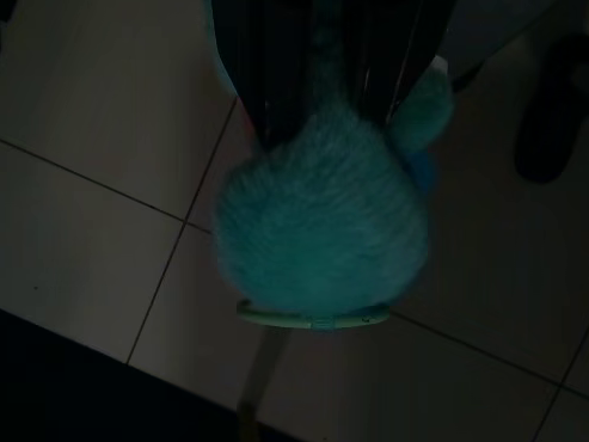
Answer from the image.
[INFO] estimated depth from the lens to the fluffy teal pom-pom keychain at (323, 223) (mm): 97
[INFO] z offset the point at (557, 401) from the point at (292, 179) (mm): 649
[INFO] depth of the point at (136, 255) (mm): 715
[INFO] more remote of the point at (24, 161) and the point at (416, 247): point at (24, 161)
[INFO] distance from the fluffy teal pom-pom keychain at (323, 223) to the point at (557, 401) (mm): 805
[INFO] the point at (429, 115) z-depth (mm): 108
